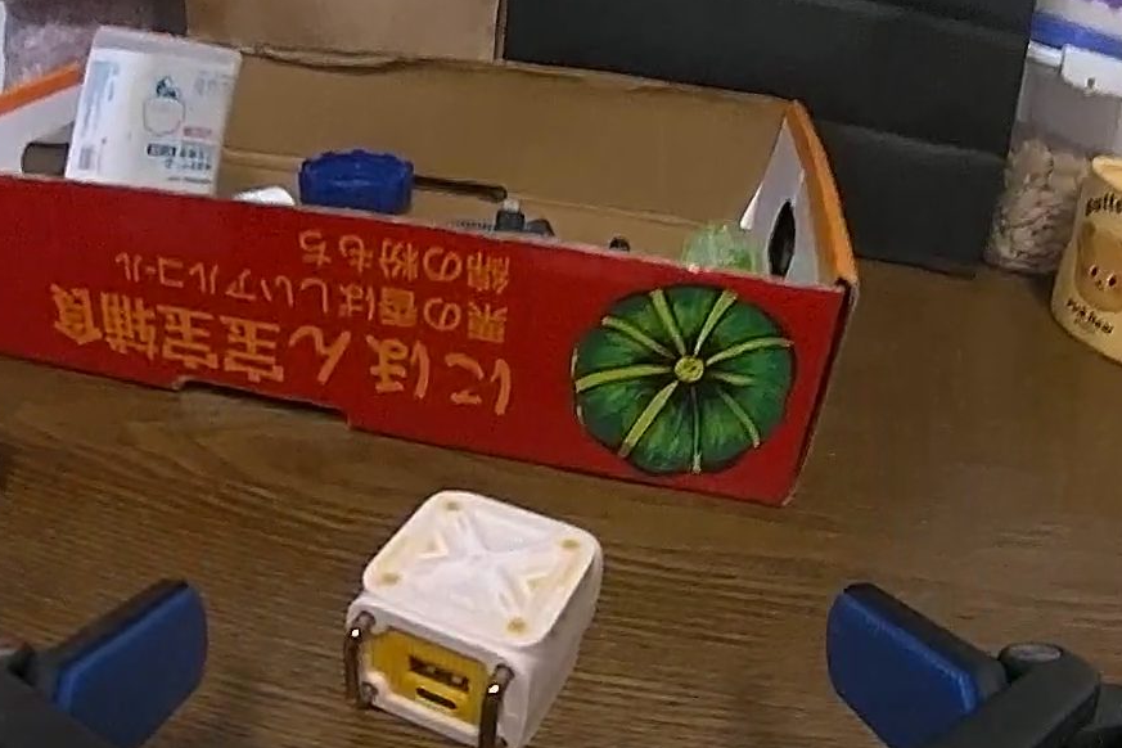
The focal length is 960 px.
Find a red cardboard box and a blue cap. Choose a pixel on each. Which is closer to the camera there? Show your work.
Red cardboard box: at (564, 350), depth ≈ 25.6 cm
Blue cap: at (372, 183), depth ≈ 42.4 cm
Depths: 25.6 < 42.4
Closer: red cardboard box
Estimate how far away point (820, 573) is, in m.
0.24
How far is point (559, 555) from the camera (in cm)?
19.4
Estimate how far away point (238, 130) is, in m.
0.49
